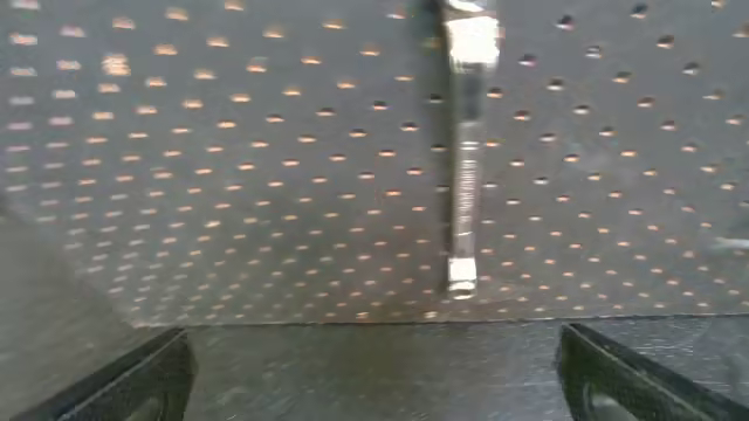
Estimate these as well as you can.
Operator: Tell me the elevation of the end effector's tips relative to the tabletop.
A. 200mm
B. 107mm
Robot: A. 200mm
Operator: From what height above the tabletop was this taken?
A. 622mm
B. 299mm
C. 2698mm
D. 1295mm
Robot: B. 299mm
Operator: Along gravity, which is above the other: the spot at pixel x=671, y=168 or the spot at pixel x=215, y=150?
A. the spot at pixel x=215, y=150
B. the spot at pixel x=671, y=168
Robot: A. the spot at pixel x=215, y=150
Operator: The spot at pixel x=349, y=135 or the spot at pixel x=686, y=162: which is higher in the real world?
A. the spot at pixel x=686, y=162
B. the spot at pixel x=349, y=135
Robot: B. the spot at pixel x=349, y=135
